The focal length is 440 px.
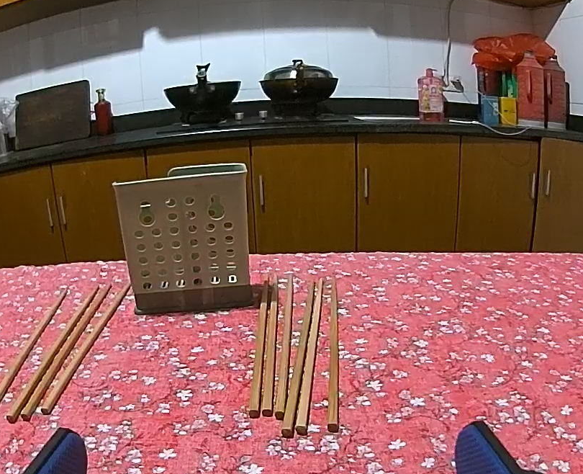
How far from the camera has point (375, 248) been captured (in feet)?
5.653

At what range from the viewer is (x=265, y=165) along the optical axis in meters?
1.596

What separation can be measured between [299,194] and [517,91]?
50.34 inches

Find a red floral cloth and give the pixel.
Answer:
(489, 410)

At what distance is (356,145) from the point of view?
5.268 feet

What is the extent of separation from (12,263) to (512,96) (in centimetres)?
245.4

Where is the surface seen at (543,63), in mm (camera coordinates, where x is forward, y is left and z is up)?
(1791, -1212, 880)

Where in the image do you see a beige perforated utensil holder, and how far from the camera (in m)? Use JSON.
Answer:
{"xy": [188, 238], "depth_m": 0.443}

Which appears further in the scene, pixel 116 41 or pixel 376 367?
pixel 116 41

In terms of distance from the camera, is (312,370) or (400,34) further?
(400,34)

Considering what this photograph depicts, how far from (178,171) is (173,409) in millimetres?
264

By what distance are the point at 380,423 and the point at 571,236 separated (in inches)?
76.51

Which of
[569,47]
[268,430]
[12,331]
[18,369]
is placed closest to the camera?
[268,430]

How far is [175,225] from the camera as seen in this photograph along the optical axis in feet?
1.429

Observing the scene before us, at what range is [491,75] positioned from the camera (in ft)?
6.522

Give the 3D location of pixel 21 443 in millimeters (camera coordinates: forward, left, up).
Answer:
(252, 196, -143)

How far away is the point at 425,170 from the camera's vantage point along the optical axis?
1.647 metres

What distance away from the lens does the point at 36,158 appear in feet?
4.941

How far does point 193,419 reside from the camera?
0.952ft
